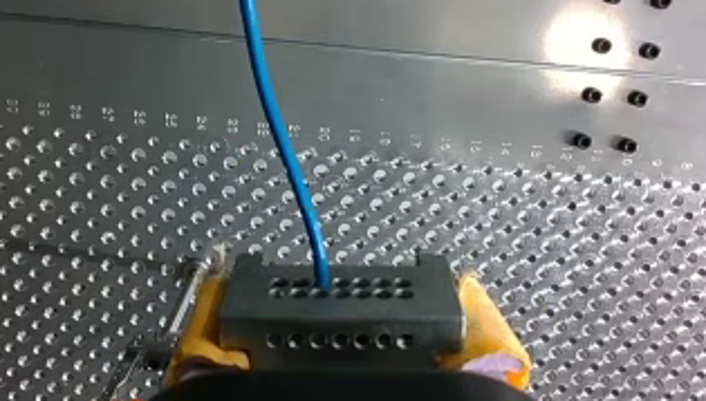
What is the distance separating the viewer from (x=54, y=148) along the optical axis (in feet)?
1.427

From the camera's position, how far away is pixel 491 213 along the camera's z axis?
46.3 cm

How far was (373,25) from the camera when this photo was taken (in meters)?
0.420

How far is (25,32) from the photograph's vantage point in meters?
0.413

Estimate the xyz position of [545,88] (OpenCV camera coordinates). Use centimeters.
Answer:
(12.3, -7.1, 43.6)

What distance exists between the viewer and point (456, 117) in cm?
44.0

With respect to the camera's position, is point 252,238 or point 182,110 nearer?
point 182,110

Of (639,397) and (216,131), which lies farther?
(639,397)

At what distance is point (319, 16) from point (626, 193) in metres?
0.235

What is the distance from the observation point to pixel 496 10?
42.0 cm

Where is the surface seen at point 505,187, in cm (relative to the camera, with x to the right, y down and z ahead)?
(10.2, -0.9, 45.6)

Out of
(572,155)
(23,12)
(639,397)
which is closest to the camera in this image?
(23,12)

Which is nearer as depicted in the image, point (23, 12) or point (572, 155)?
point (23, 12)

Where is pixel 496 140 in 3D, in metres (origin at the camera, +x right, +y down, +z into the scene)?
(0.094, -0.040, 0.445)

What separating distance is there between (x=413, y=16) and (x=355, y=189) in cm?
11.6

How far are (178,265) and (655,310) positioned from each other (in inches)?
13.34

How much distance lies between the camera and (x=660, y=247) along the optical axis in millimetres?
473

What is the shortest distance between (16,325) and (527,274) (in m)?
0.362

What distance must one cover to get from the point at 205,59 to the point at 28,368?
0.857ft

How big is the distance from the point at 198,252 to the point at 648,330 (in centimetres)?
32.5

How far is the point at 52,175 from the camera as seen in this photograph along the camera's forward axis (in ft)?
1.444

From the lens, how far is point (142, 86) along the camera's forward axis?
42.6cm

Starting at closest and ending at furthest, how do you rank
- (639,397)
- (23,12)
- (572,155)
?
(23,12) < (572,155) < (639,397)
